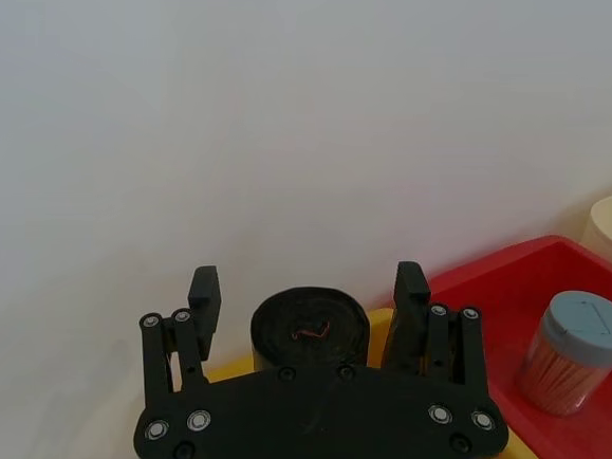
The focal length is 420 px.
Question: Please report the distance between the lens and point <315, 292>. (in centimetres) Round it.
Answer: 18 centimetres

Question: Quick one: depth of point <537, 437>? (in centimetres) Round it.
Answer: 23 centimetres

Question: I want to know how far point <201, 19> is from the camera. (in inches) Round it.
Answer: 7 inches

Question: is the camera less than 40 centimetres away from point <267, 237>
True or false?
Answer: true

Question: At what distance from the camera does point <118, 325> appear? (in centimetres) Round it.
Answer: 22 centimetres

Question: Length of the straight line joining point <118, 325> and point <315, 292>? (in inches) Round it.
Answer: 4 inches

